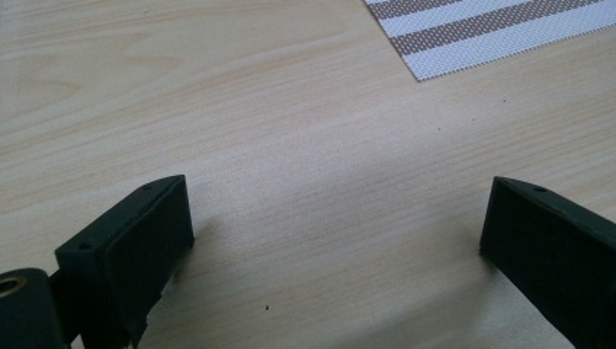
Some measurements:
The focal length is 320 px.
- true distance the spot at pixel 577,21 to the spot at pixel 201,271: 18.7 cm.
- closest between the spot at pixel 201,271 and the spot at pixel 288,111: The spot at pixel 201,271.
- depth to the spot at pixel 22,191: 10.5 cm.
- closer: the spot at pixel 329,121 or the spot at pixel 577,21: The spot at pixel 329,121.
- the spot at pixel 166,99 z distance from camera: 12.3 cm.
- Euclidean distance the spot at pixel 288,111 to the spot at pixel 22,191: 9.4 cm.
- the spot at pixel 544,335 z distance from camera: 8.6 cm.
